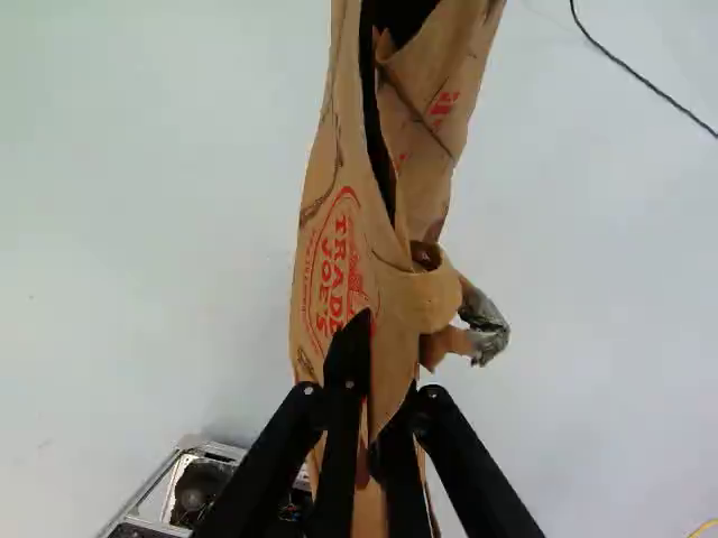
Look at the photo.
<question>What's the z-distance of the spot at pixel (609, 420) from the camera? Round it.</question>
<answer>36 inches</answer>
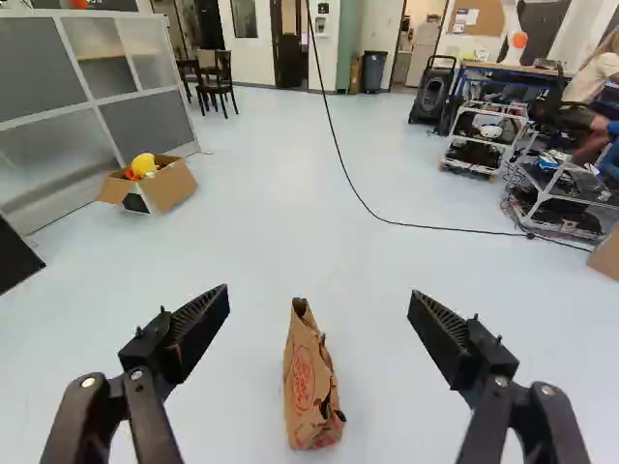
<question>What's the z-distance of the spot at pixel (359, 96) from the camera? Round it.</question>
<answer>242 inches</answer>
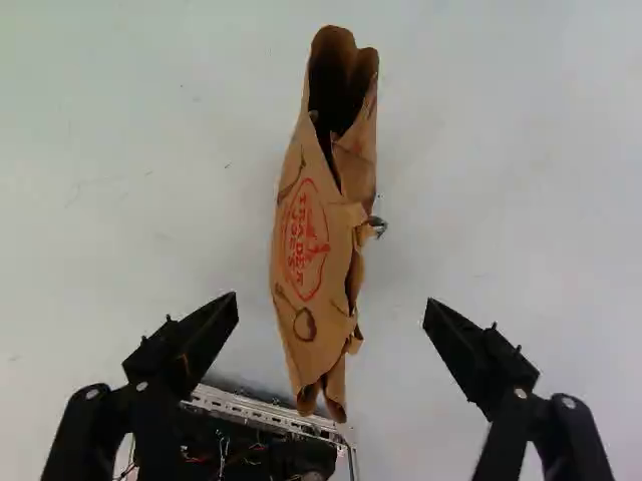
<question>What's the z-distance of the spot at pixel (151, 270) from the camera? Round it.</question>
<answer>23 inches</answer>
